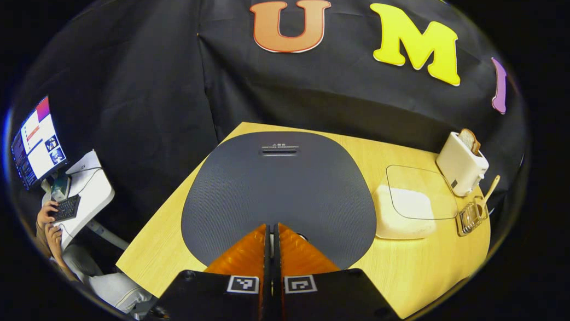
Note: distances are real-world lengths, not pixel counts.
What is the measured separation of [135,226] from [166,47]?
114.4 centimetres

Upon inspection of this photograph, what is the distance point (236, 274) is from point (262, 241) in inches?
1.69

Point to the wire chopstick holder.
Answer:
[470, 216]

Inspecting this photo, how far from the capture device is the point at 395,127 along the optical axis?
531 millimetres

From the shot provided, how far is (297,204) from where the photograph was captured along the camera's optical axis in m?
0.164

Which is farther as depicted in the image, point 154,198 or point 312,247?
point 154,198

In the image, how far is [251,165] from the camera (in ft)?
0.685

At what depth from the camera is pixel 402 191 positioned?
324 millimetres

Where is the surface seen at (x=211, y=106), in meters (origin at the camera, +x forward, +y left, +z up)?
(0.780, 0.368, 0.309)

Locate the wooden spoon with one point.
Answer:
(492, 188)

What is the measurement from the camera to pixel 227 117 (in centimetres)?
80.0

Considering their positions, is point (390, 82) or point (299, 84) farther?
point (299, 84)

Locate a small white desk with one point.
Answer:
(89, 194)

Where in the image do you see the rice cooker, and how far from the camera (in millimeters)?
(278,194), 175 millimeters

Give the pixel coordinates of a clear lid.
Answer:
[421, 193]

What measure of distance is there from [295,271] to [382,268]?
29.1 cm

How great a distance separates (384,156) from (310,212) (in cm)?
48.1

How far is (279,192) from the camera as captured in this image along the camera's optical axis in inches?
6.92

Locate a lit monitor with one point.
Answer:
(34, 144)

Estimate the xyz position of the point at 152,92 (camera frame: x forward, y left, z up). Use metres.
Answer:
(0.529, 0.564, 0.333)

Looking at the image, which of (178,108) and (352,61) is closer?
(352,61)

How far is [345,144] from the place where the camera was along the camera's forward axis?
1.935ft

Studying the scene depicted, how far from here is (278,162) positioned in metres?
0.213
